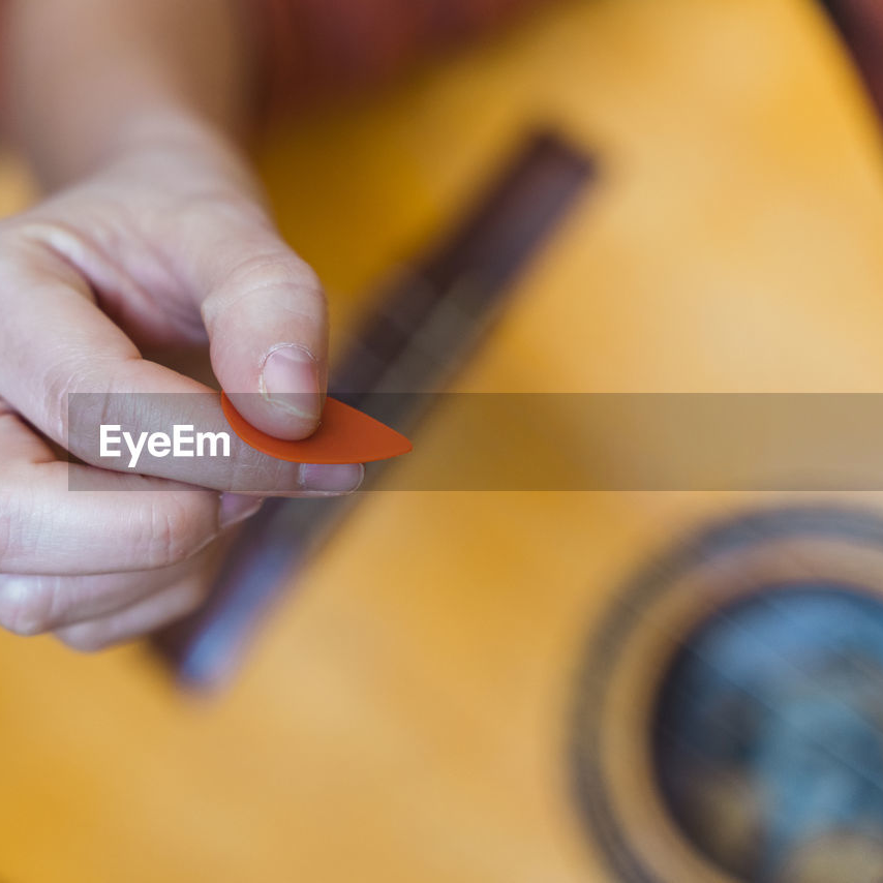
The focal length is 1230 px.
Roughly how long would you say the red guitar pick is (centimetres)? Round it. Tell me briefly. Probably 3 centimetres.
